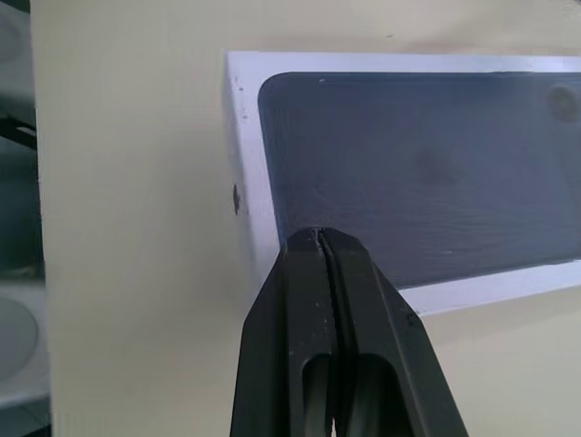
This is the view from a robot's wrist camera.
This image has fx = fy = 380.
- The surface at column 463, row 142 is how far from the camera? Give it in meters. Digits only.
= 0.125
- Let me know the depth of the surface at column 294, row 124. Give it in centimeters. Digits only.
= 11.2
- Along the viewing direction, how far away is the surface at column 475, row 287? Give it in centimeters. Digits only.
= 11.2
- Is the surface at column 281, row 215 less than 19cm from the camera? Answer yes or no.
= yes
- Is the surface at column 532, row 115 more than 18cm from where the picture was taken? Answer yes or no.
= no
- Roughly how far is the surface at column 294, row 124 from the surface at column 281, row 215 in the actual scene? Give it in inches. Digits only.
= 1.1
